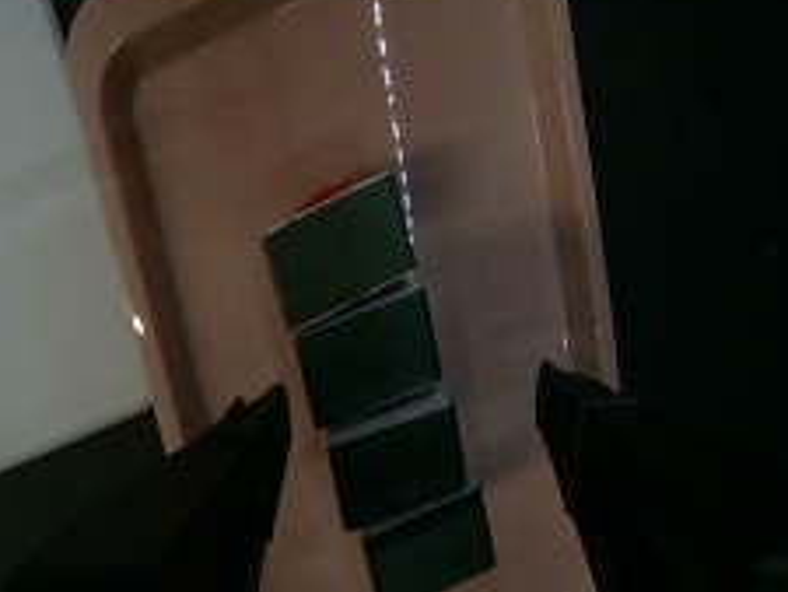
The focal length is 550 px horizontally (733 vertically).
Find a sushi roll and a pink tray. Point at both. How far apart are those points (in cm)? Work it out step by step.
Sushi roll: pixel (386, 390), depth ~ 15.8 cm
Pink tray: pixel (197, 138), depth ~ 17.0 cm
Offset in the image plane ~ 8.3 cm
Depth offset = 17.0 - 15.8 = 1.2 cm
Distance = sqrt(offset in the image plane**2 + depth offset**2) = sqrt(8.3**2 + 1.2**2) = 8.4 cm
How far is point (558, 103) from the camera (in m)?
0.18
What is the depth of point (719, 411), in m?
0.21
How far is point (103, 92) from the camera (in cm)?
16.0
